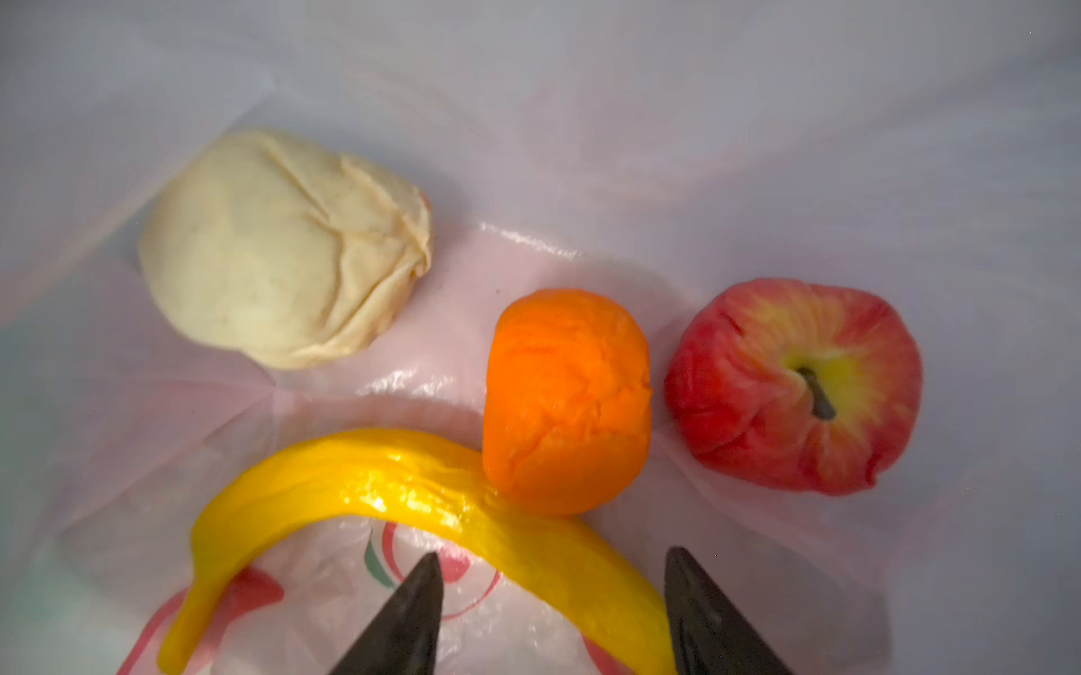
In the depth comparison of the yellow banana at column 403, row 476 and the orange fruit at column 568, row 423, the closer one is the orange fruit.
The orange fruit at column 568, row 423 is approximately 4.9 cm in width.
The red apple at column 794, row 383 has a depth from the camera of 11.3 cm.
